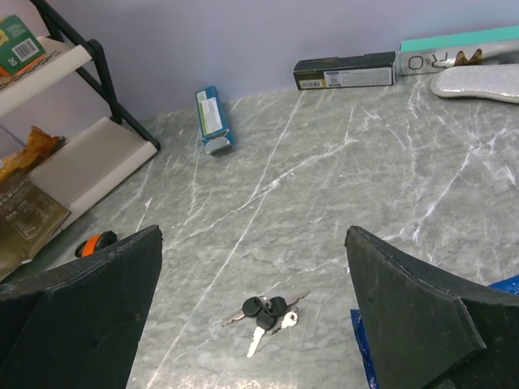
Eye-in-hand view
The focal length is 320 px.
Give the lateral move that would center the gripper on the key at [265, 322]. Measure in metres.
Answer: 0.005 metres to the right.
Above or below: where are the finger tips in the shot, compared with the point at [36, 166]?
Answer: Below.
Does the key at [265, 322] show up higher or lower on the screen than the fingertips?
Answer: Lower.
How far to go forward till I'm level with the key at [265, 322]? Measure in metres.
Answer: 0.036 metres.
